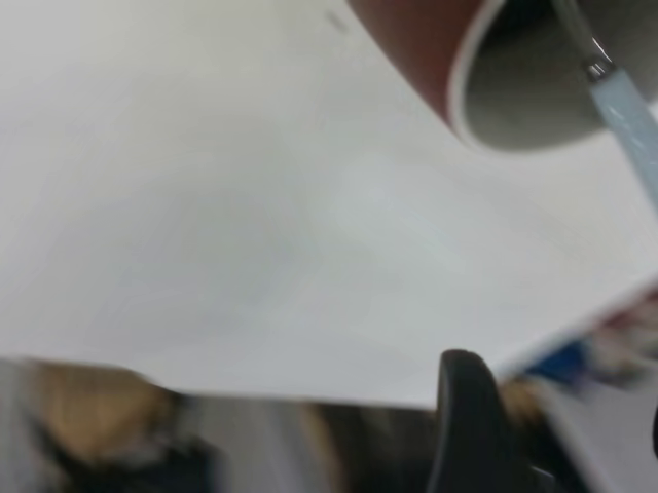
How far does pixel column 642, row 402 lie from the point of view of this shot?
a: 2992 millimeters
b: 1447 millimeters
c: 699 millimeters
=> b
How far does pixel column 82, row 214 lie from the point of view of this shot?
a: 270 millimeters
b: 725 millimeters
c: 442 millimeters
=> a
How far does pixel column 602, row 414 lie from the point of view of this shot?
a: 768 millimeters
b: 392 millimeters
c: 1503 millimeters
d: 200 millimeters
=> c
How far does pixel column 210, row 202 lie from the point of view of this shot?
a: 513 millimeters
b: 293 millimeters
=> b
